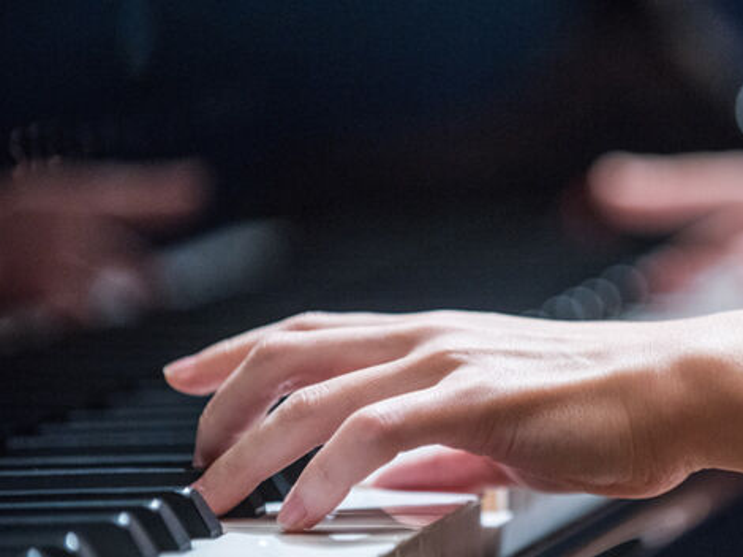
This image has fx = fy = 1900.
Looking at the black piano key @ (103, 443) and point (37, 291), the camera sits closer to the black piano key @ (103, 443).
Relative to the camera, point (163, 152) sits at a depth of 96.7 centimetres.
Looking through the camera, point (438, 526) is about 63.4 centimetres away.
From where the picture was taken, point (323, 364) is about 68.1 centimetres away.
